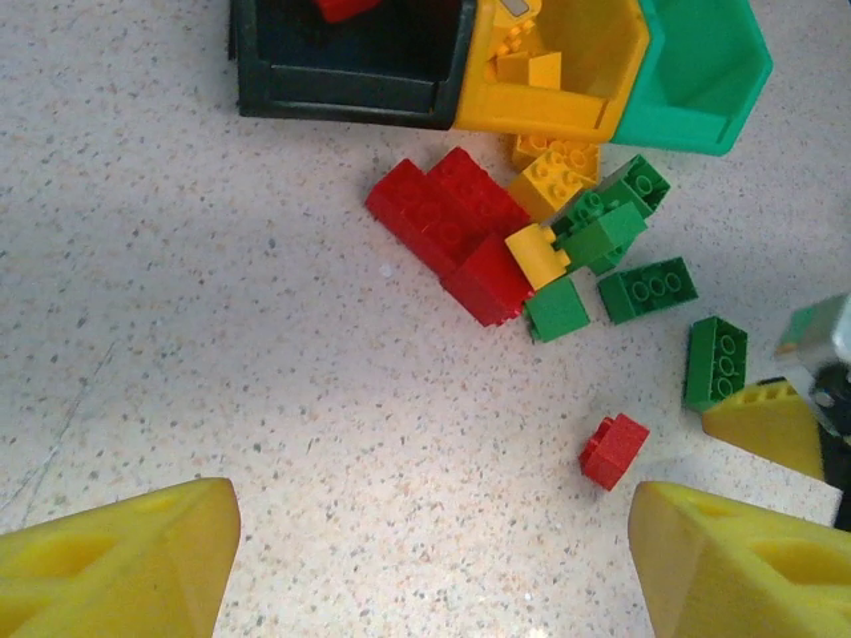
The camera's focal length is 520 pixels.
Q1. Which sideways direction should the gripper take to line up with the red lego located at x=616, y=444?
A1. Right

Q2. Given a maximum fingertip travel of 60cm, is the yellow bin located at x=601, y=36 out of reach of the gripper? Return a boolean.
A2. False

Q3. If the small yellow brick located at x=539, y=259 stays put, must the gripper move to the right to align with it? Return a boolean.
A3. True

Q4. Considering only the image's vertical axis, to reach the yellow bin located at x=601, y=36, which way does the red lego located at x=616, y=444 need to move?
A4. Up

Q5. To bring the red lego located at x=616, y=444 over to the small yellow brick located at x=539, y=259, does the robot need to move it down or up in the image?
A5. Up

